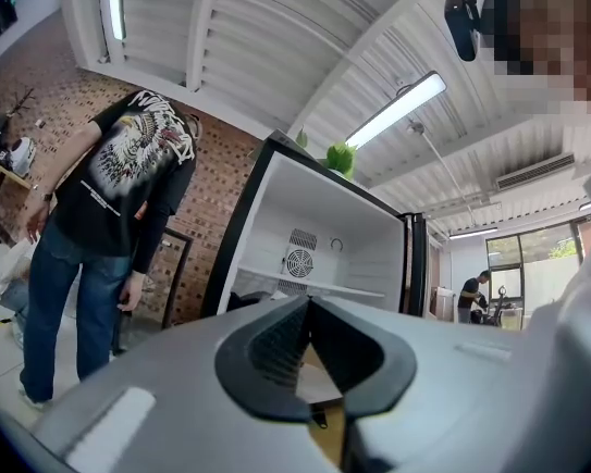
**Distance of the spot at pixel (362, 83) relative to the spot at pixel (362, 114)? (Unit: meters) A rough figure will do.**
approx. 0.4 metres

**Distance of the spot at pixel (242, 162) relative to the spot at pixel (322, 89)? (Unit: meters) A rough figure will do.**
approx. 1.2 metres

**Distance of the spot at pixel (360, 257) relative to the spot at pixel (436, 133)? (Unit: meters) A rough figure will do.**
approx. 2.2 metres

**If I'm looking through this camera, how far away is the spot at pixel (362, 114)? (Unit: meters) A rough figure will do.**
approx. 1.5 metres

